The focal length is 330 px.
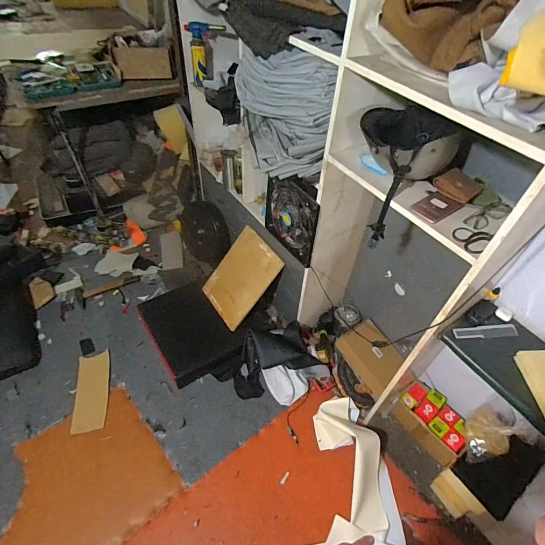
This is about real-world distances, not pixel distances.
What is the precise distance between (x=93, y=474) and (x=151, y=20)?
232.3 cm

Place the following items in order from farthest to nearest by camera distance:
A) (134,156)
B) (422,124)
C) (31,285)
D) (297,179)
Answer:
(134,156) → (31,285) → (297,179) → (422,124)

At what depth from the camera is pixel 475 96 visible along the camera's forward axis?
0.581 m

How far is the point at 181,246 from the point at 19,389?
0.962 m

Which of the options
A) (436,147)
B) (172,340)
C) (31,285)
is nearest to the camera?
(436,147)

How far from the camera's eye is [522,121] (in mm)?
560

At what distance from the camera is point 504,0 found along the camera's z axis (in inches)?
21.00

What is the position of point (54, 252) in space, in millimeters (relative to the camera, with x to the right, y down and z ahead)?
(-1185, -108, 1886)

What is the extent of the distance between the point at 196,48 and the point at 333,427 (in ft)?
5.293

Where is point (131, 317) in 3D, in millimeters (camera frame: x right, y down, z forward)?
(-671, 219, 1627)

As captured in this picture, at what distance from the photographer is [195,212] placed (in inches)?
74.19

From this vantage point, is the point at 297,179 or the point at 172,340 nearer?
the point at 297,179

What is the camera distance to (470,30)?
0.613 meters

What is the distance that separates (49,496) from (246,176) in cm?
135.5

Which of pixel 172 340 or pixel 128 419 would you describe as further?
pixel 172 340

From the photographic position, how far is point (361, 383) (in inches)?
54.76

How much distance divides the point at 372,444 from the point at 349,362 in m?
0.343

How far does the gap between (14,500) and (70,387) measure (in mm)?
388

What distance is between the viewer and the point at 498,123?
58.1 centimetres

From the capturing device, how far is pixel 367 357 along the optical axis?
1394mm

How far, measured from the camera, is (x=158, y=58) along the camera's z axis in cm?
169.1

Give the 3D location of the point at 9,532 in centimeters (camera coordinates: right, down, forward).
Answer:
(-81.2, 80.7, 105.8)

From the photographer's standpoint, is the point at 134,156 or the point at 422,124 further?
the point at 134,156
